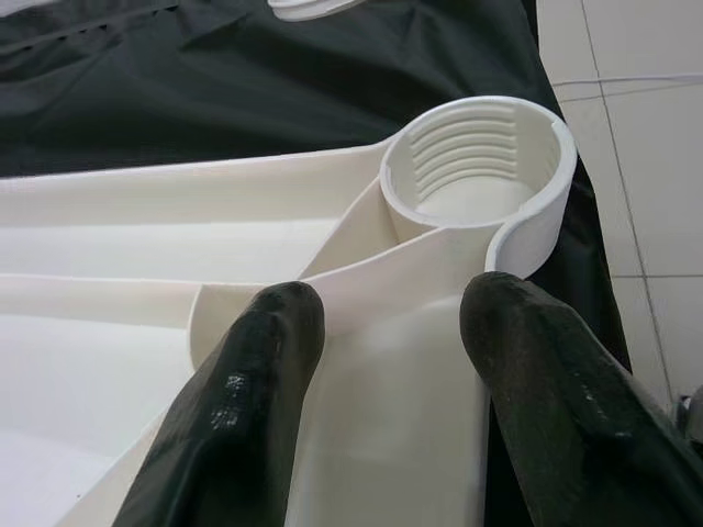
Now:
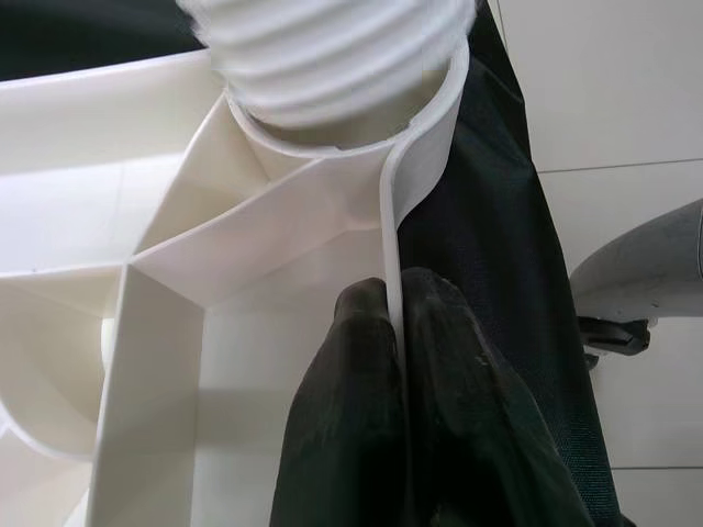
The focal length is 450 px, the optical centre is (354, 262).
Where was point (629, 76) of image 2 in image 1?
out of view
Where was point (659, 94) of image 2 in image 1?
out of view
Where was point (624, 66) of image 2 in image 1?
out of view
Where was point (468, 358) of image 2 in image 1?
on the gripper
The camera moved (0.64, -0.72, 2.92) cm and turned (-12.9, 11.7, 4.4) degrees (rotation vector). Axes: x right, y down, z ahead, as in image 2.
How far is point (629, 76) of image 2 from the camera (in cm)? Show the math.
Match in image 1: out of view, so can't triangulate
Estimated depth ≈ 84.5 cm
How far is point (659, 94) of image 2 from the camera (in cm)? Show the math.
Match in image 1: out of view, so can't triangulate
Estimated depth ≈ 82.8 cm
